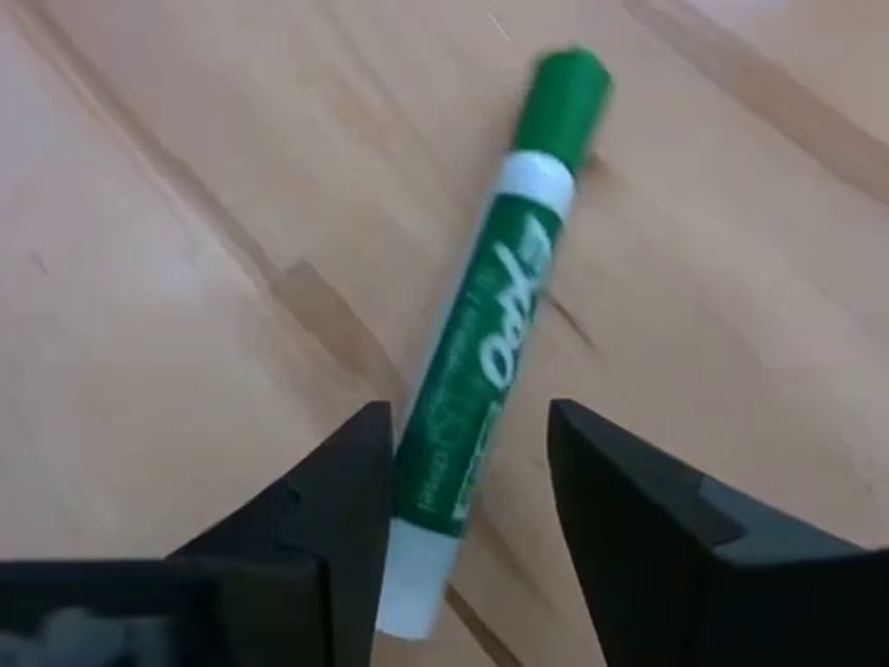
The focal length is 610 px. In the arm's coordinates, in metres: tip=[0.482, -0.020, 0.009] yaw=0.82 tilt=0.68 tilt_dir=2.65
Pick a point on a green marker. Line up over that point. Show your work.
Green marker: pixel (480, 378)
Where the gripper would land: (483, 431)
Gap right in the image ≈ 0.000 m
Gap up in the image ≈ 0.009 m
Image right, in the arm's axes = (cos(yaw), sin(yaw)) = (cos(0.82), sin(0.82)) = (0.682, 0.731)
Image up, in the arm's axes = (-sin(yaw), cos(yaw)) = (-0.731, 0.682)
Move = gap right · image right + gap up · image up = 0.000 · (0.682, 0.731) + 0.009 · (-0.731, 0.682) = (-0.007, 0.006) m
Goal = tip + move = (0.482, -0.020) + (-0.007, 0.006) = (0.475, -0.014) m
Distance to move = √((-0.007)² + 0.006²) = 0.009 m
Lined up to begin with (within 0.02 m)? 0.009 < 0.02, so yes
